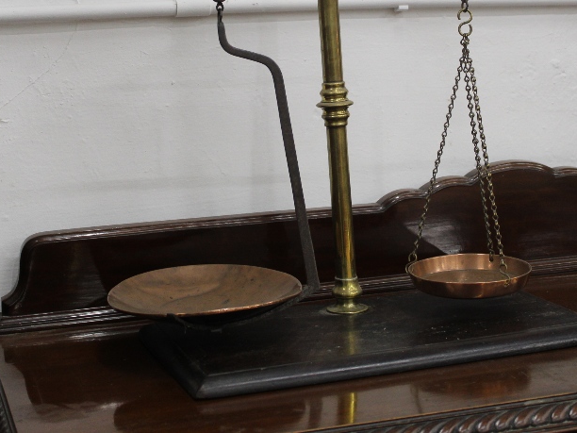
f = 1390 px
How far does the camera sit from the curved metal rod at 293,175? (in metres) I'd estimate 1.836 m.
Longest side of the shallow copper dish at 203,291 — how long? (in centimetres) Approximately 25.4 cm.
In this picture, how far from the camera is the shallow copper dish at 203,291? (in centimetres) 181.8 cm.
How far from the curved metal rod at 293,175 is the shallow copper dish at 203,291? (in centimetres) Best guess: 19.3 cm.
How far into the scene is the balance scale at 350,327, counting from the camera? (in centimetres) Around 178.5 cm.
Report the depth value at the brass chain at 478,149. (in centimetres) 195.8 cm or so.
